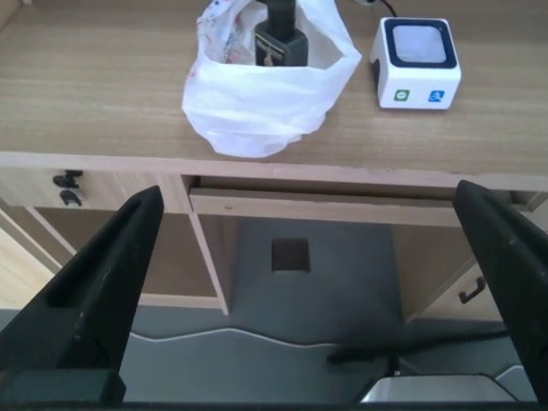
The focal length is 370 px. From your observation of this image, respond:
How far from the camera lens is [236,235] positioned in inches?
45.11

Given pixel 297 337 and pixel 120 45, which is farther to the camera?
pixel 297 337

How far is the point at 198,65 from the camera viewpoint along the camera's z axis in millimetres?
378

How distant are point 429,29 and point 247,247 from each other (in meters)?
0.836

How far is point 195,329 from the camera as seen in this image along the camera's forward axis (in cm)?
103.9

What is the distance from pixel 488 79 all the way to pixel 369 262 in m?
0.717

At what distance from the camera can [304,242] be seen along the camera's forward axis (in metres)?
1.184

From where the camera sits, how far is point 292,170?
0.453 metres

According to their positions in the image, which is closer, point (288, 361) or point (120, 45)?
point (120, 45)

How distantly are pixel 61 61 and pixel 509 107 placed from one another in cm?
63.5

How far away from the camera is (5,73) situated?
1.719 ft

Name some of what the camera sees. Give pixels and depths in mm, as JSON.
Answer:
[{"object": "scanner", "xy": [421, 63], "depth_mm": 466}, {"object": "dark bottle", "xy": [280, 33], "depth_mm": 415}, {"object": "bag", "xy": [262, 97], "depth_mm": 378}]

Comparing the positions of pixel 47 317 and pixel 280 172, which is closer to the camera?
pixel 47 317

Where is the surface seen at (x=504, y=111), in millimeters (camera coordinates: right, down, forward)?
(311, -127, 508)

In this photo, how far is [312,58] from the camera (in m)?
0.473

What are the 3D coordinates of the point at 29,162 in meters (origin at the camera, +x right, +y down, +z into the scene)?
(-0.299, -0.052, 0.455)

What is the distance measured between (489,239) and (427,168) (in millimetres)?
366

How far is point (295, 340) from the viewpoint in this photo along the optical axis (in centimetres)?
102.4
